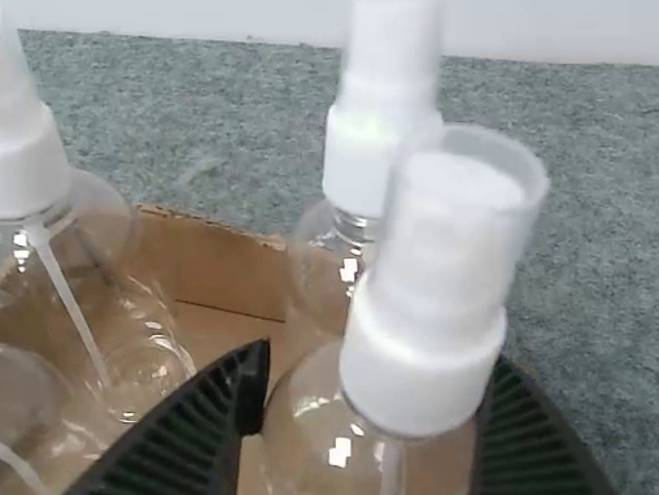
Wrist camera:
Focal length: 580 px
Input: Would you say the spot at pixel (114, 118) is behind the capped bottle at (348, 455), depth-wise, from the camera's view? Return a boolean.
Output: True
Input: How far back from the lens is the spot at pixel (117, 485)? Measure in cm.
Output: 8.4 cm
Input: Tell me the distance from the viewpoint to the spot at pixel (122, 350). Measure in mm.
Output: 233 mm
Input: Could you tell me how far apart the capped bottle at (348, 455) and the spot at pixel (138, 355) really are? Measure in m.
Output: 0.150 m
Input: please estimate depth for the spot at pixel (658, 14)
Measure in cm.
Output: 34.2 cm
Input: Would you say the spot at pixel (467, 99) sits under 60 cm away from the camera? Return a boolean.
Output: True
